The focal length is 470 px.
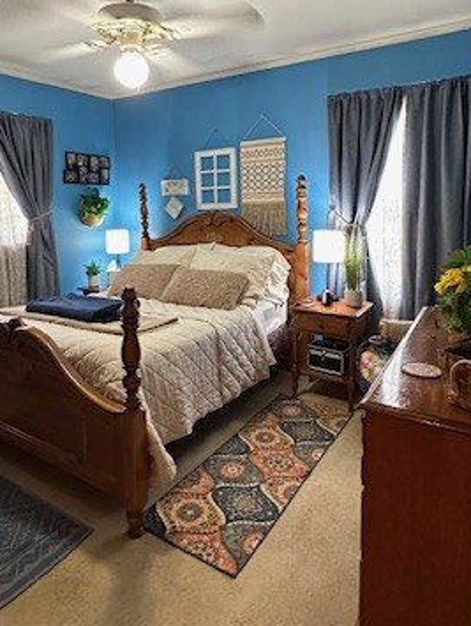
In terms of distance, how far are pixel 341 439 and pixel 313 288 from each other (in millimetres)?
1335

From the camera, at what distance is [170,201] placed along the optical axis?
4.44m

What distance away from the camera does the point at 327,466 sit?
2734 mm

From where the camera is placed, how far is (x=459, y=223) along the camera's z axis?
126 inches

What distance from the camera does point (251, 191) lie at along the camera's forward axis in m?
4.01

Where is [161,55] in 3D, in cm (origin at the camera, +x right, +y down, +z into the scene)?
(-58, -203, 339)

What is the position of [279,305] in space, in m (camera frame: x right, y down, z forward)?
(0.32, -0.09, 3.72)

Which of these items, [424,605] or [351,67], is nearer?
[424,605]

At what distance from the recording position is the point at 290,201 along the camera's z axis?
12.7 ft

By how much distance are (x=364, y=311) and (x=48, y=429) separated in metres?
2.14

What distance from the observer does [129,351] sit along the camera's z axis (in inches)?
78.4

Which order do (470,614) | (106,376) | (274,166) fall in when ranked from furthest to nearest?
(274,166)
(106,376)
(470,614)

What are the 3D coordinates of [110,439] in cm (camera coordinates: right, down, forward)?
(-56, 54, 212)

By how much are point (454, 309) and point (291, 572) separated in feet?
3.92

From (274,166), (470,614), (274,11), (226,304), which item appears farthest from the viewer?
(274,166)

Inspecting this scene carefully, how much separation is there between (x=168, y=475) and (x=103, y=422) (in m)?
0.37

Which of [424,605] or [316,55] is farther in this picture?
[316,55]

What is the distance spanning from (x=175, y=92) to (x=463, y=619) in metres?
4.17

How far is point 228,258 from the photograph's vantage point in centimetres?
375

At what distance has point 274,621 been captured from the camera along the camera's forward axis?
181 centimetres

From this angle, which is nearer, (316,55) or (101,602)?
(101,602)

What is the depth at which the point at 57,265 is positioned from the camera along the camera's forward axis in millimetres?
4256

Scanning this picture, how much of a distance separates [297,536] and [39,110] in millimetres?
3810
